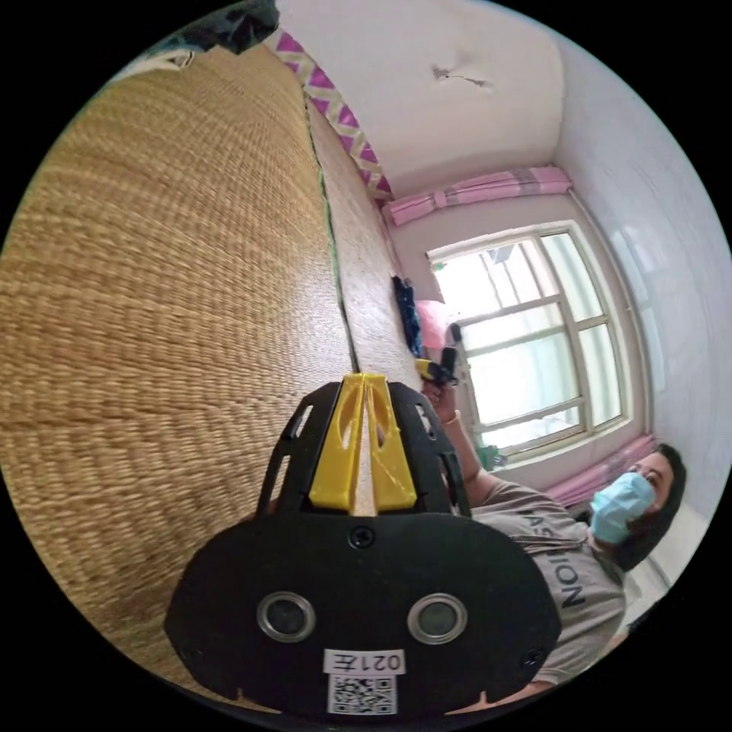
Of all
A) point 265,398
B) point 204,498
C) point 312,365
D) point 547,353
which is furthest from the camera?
point 547,353

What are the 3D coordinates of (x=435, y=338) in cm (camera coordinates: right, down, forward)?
(57.4, -31.2, 187.4)

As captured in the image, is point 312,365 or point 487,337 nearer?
point 312,365

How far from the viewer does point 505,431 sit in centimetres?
242.5

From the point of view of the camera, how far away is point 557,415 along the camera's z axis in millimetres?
2166

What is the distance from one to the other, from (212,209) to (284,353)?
0.185 meters

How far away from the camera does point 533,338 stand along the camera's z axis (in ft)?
7.482

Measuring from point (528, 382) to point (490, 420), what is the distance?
2.325 ft

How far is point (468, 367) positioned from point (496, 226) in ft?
6.453

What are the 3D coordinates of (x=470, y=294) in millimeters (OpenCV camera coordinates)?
(1313, -1039, 2549)

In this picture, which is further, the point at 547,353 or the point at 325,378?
the point at 547,353

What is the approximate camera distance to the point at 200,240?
138 millimetres

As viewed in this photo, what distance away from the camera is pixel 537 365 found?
227.8 cm

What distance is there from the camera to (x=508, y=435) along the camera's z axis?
240.9cm

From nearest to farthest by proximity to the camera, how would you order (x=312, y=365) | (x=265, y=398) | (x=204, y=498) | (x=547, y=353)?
(x=204, y=498) → (x=265, y=398) → (x=312, y=365) → (x=547, y=353)

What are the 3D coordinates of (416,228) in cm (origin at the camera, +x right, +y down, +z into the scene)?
(62.2, -198.6, 251.9)

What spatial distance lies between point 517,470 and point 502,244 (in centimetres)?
299.0

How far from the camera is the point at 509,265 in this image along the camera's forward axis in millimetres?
2373

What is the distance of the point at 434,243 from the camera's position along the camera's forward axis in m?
2.470

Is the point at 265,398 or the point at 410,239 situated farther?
the point at 410,239

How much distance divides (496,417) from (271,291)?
2899 millimetres

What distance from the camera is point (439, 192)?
217.1 centimetres

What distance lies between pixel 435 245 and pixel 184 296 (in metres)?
3.017
